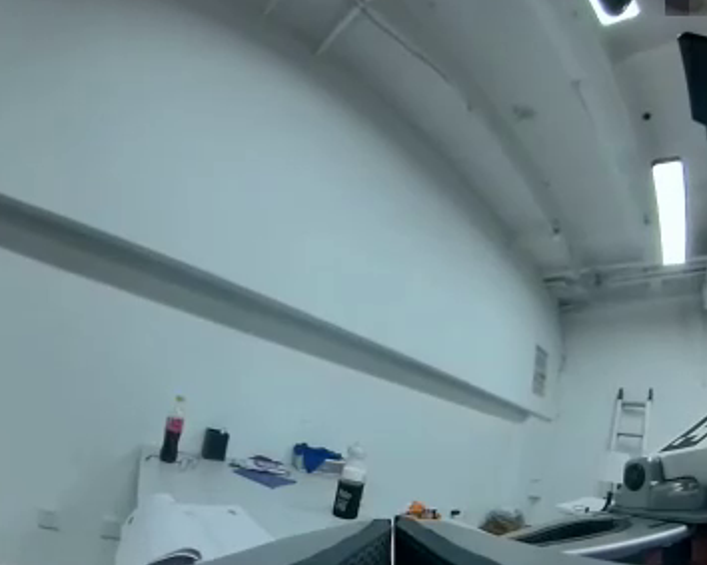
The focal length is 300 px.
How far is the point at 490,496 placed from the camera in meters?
2.21

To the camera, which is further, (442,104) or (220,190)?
(442,104)

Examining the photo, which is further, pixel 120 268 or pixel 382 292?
pixel 382 292

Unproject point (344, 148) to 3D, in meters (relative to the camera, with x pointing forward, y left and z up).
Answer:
(1.813, 0.059, 0.790)

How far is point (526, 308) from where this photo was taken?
2.85 metres

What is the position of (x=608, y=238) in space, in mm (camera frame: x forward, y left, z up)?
(2623, -2586, 616)

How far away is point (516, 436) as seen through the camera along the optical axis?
2.63 meters

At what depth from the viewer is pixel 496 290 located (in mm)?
2522

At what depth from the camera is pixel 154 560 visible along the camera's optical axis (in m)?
0.31

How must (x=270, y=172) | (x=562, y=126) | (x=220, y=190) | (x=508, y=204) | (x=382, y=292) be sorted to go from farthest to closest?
(x=508, y=204) > (x=562, y=126) > (x=382, y=292) > (x=270, y=172) > (x=220, y=190)

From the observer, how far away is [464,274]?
225.9 cm

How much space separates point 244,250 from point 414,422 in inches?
58.79

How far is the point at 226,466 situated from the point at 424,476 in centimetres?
144.9

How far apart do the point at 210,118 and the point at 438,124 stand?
1547 mm

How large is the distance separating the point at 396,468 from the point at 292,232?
1.55 meters

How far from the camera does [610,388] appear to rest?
105.53 inches

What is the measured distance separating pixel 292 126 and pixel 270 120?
0.12 meters

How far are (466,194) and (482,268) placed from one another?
637 mm

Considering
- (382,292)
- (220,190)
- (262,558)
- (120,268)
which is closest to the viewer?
(262,558)

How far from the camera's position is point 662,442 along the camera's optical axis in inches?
76.13

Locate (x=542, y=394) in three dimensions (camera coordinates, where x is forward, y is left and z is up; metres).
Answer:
(2.856, -2.134, -1.166)

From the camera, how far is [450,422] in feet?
6.80

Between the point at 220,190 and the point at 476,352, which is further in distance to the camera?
the point at 476,352
